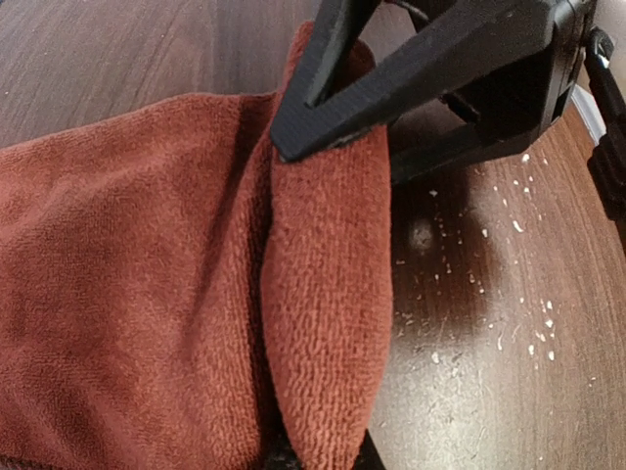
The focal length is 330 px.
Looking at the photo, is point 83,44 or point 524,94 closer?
point 524,94

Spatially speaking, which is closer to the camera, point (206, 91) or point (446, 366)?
point (446, 366)

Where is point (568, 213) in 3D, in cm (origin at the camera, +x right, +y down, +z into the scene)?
(13.6, -1.7, 14.6)

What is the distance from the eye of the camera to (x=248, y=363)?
8.4cm

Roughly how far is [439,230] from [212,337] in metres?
0.10

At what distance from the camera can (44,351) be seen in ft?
0.27

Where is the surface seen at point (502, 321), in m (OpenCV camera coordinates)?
(0.075, 0.032, 0.120)

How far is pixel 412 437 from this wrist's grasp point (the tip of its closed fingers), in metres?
0.04

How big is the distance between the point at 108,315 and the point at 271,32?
0.16m

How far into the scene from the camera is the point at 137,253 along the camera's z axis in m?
0.10

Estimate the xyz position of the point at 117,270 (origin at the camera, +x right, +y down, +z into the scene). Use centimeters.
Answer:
(-7.0, 0.9, 9.8)

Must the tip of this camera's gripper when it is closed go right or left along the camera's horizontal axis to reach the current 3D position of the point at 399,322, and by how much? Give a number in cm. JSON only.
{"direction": "right", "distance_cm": 2.7}

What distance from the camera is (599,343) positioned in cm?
12.3

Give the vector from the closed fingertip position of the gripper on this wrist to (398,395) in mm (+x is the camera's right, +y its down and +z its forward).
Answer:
(26, 0, 12)

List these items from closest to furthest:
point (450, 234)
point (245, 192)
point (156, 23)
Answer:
point (245, 192), point (450, 234), point (156, 23)

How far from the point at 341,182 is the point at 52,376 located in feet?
0.38

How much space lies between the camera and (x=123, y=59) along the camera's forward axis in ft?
0.46

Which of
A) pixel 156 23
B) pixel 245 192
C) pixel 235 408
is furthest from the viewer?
pixel 156 23

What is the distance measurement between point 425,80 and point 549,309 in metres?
0.12

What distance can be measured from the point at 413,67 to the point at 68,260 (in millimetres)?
124

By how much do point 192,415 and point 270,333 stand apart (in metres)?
0.04

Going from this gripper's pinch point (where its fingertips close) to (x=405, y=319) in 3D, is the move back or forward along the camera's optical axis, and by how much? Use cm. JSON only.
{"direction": "forward", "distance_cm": 2.2}

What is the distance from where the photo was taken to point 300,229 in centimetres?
8.3

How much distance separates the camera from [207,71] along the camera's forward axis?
5.63 inches

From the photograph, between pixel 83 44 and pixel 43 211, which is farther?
pixel 83 44

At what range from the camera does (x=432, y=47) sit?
66mm

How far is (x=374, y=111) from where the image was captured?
0.263 ft
